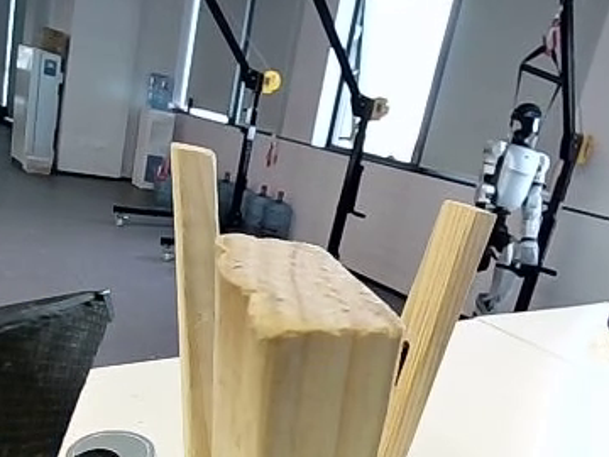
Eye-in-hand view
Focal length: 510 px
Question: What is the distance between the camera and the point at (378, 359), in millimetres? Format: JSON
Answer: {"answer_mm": 78}

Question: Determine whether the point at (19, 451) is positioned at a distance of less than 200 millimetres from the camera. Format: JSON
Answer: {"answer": true}

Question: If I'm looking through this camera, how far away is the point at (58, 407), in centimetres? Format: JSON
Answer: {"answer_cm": 8.6}

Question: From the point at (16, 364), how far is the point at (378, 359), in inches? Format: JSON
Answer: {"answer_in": 2.0}

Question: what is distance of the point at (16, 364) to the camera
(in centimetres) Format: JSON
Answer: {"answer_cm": 7.6}

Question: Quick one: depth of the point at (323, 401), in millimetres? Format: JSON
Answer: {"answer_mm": 78}

